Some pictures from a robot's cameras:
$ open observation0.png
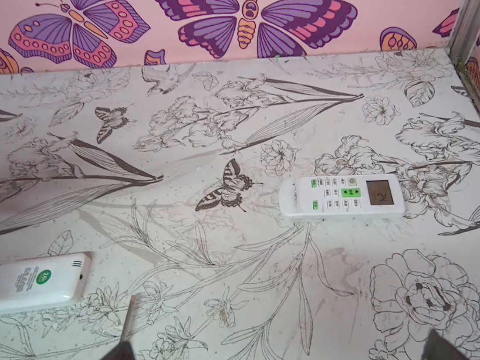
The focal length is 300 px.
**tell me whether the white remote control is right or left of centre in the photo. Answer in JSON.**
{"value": "right"}

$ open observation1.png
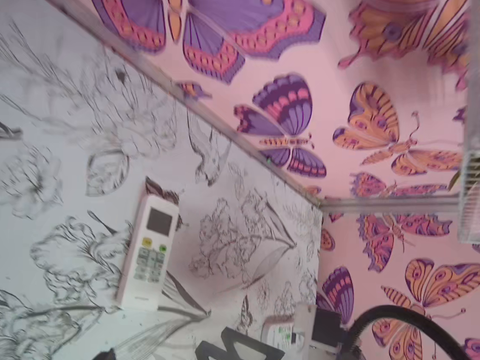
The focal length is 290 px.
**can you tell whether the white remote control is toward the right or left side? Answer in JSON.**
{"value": "left"}

